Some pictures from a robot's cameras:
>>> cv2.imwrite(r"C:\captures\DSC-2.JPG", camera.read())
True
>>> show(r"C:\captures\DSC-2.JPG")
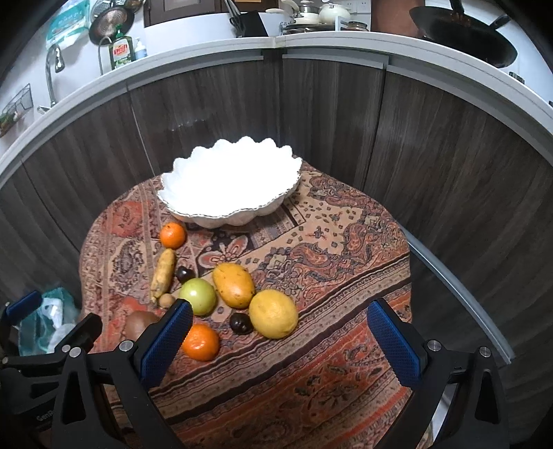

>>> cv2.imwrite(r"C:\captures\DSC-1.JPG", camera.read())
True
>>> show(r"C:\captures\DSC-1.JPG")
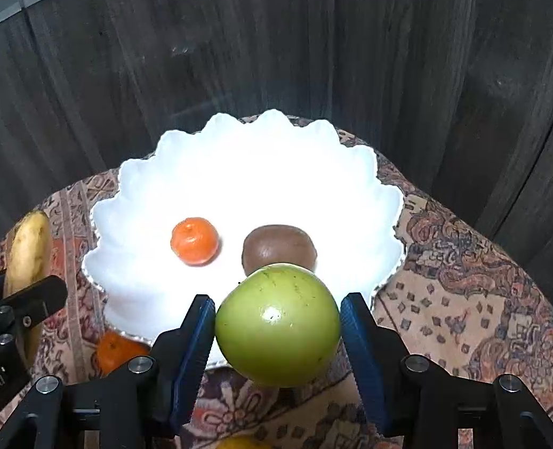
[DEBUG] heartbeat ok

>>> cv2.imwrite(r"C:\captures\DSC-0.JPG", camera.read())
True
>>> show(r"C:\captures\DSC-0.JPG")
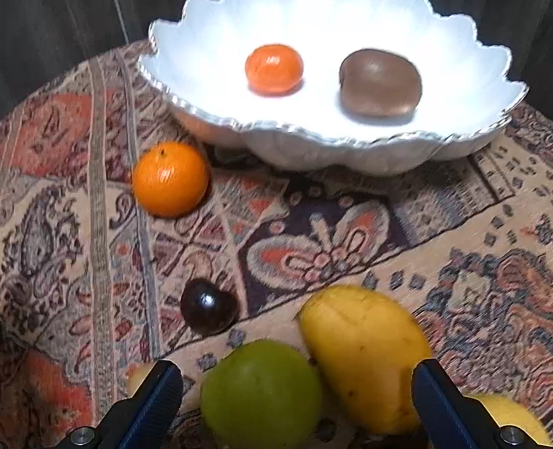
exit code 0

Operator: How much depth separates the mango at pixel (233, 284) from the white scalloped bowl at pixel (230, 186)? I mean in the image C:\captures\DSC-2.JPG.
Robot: 18.7 cm.
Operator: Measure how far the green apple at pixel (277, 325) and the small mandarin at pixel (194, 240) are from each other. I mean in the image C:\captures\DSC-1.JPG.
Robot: 20.5 cm.
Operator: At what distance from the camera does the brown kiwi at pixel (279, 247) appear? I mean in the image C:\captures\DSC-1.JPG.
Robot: 26.6 cm.
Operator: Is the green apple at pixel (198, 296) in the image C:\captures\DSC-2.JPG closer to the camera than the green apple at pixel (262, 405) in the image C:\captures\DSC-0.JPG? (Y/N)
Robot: N.
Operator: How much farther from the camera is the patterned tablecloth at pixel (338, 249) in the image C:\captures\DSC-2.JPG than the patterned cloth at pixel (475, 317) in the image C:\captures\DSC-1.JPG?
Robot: 7.5 cm.
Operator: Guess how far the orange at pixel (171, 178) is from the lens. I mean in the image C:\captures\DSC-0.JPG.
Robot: 19.2 cm.
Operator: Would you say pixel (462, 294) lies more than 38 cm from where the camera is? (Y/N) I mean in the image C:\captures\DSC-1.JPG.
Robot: N.
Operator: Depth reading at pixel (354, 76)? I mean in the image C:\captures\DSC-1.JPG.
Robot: 49.0 cm.
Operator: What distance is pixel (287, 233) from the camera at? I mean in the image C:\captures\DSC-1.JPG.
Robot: 27.3 cm.
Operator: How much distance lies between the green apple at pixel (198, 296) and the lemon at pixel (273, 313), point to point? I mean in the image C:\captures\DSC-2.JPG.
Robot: 9.8 cm.
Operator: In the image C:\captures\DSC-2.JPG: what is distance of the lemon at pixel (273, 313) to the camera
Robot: 21.7 cm.
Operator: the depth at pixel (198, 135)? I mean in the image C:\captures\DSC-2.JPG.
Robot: 55.3 cm.
